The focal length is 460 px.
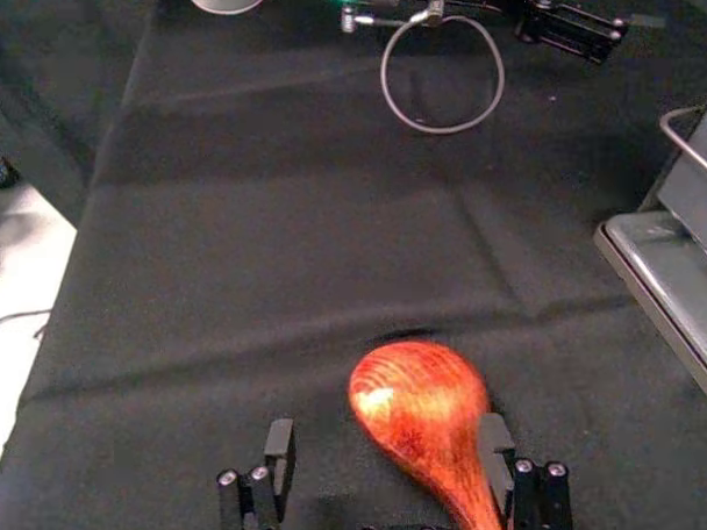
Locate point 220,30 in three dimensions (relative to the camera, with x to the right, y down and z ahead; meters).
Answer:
(-0.135, -0.239, 0.462)

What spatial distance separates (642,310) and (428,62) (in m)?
0.30

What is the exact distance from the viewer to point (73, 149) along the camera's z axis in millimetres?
804

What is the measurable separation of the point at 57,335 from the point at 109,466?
0.09 meters

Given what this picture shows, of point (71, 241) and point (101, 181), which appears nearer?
point (101, 181)

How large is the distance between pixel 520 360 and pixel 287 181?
0.636 ft

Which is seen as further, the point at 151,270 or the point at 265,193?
the point at 265,193

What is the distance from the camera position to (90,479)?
0.20 meters

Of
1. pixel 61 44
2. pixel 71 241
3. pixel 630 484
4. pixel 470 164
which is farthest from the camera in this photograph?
pixel 71 241

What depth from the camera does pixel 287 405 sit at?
22.5 centimetres

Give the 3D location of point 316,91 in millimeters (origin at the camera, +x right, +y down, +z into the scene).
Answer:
(-32, -153, 401)

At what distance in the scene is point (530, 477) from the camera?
130 mm

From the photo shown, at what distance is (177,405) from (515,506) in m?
0.16

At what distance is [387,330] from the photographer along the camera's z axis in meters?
0.25

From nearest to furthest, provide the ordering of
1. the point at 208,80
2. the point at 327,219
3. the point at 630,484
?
1. the point at 630,484
2. the point at 327,219
3. the point at 208,80

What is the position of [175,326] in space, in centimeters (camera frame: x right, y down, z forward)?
(-9.8, 3.4, 25.2)

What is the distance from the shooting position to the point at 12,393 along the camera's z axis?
39.36 inches

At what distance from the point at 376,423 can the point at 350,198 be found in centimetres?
17.1

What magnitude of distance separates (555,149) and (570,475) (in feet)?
0.80

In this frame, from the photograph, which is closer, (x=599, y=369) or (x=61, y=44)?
(x=599, y=369)

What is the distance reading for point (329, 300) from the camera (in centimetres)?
26.3

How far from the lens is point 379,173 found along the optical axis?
0.34 metres

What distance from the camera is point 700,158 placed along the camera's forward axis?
20.3 centimetres
